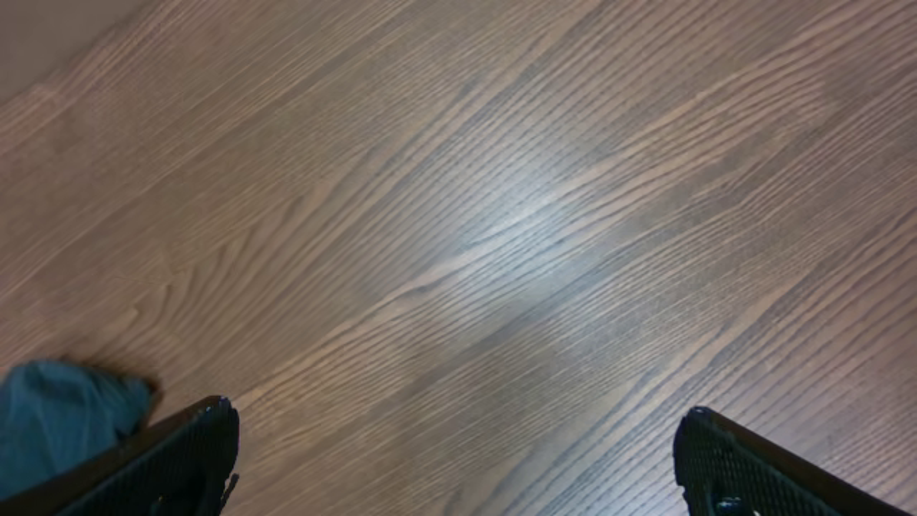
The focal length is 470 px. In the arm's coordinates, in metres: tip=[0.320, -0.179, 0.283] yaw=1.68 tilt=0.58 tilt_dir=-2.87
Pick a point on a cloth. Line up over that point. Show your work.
Cloth: pixel (75, 407)
Going straight down, the gripper lands at: (496, 343)
Offset right in the picture ≈ -0.343 m
Offset up in the picture ≈ -0.057 m
Picture right, in the arm's axes = (cos(yaw), sin(yaw)) = (cos(1.68), sin(1.68)) = (-0.109, 0.994)
Picture up, in the arm's axes = (-sin(yaw), cos(yaw)) = (-0.994, -0.109)
Move = offset right * picture right + offset up * picture up = -0.343 * (-0.109, 0.994) + (-0.057) * (-0.994, -0.109) = (0.094, -0.335) m
New position = tip + move = (0.320, -0.179) + (0.094, -0.335) = (0.414, -0.514) m
Length of the move = sqrt(0.094^2 + (-0.335)^2) = 0.348 m
Lined up before moving (within 0.02 m)? 0.348 >= 0.02, so no
